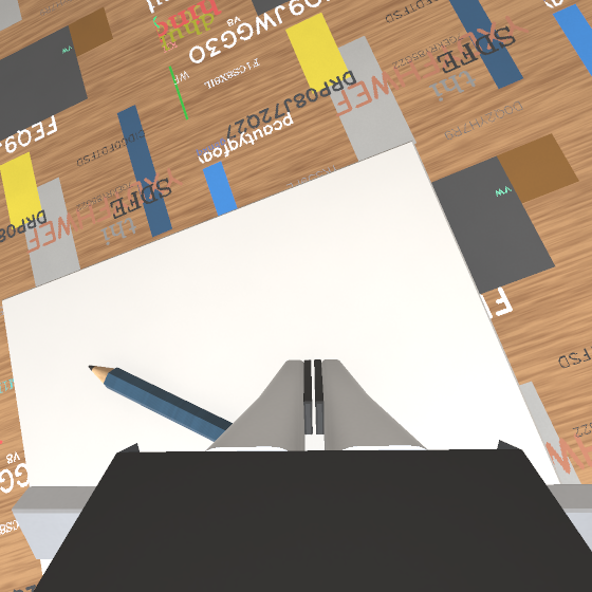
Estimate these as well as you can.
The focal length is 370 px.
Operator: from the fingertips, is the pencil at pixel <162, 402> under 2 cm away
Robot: No
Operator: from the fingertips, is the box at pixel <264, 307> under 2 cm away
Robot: No
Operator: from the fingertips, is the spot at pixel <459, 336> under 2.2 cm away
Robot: No
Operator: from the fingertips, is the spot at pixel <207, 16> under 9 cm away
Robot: No
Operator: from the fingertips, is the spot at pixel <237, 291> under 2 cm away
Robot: No
